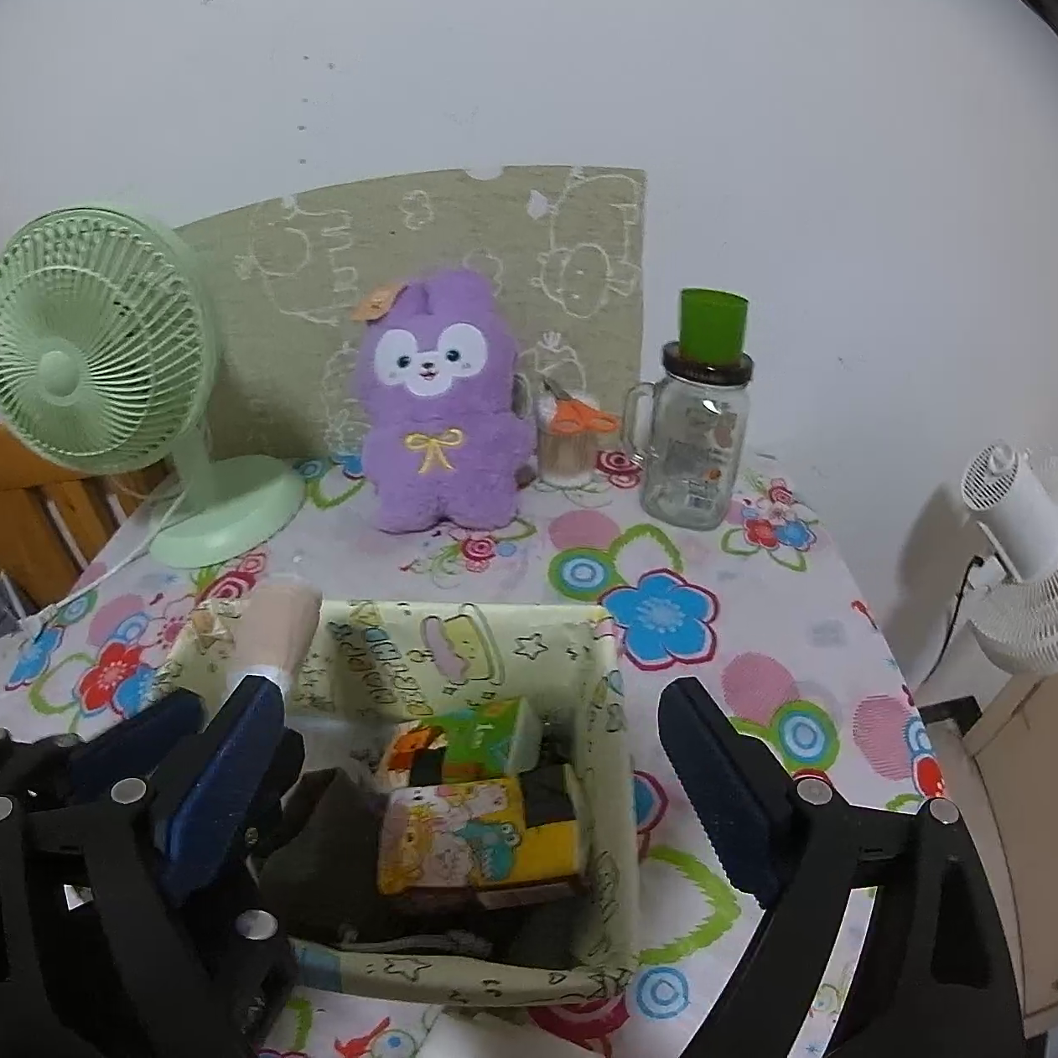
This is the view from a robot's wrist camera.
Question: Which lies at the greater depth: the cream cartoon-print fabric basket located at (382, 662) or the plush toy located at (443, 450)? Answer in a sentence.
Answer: Of the cream cartoon-print fabric basket located at (382, 662) and the plush toy located at (443, 450), the one with the larger depth is the plush toy.

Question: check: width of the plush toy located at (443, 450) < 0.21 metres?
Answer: Yes.

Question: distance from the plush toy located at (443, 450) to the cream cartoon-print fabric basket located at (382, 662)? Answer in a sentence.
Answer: A string stretched from the plush toy located at (443, 450) to the cream cartoon-print fabric basket located at (382, 662) would measure 20.0 centimetres.

